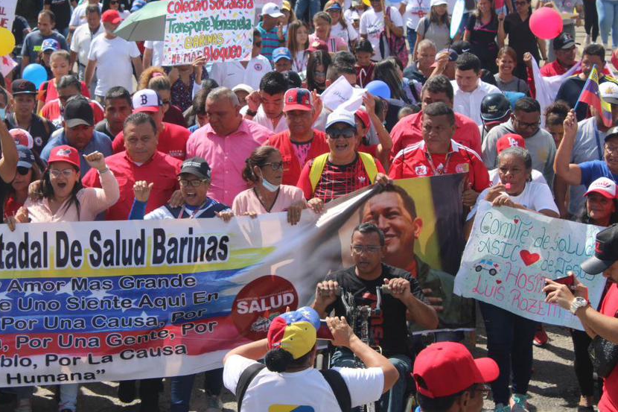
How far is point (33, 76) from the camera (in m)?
11.680
